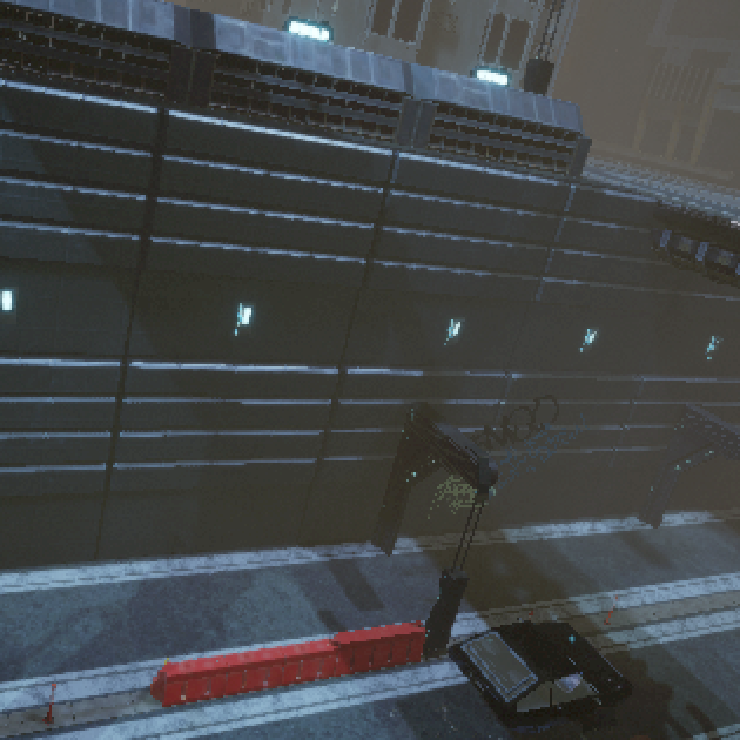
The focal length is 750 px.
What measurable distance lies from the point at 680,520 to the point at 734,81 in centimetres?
2901

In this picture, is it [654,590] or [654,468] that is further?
[654,468]

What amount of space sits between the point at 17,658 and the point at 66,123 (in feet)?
38.4

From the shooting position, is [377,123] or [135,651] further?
[377,123]

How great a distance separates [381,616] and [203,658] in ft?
19.2

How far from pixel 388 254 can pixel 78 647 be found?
12.2 metres

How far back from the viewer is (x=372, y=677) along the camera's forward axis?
62.0 ft

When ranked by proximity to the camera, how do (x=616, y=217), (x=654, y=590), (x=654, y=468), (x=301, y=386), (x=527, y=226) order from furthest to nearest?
(x=654, y=468) → (x=654, y=590) → (x=616, y=217) → (x=527, y=226) → (x=301, y=386)

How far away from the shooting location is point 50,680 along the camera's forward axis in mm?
16082

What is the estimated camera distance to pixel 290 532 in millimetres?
22718

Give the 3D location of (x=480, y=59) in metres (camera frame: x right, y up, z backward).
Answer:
(4.93, 14.29, -34.39)

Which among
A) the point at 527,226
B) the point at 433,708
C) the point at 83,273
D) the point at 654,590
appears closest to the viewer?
the point at 83,273

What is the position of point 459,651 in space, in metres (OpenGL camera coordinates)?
(1.91, -6.30, -17.58)

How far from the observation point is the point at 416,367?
22.5 meters

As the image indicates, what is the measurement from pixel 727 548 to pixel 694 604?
5350 mm

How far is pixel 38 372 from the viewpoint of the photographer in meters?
16.7

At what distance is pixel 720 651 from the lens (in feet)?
78.2

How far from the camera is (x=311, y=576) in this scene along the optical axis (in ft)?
71.5

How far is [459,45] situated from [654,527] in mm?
22939

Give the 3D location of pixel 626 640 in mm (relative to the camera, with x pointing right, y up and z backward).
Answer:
(7297, -7776, -23115)

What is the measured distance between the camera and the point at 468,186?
2021cm

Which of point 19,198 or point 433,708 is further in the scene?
point 433,708

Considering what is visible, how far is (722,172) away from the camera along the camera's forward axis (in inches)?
1871
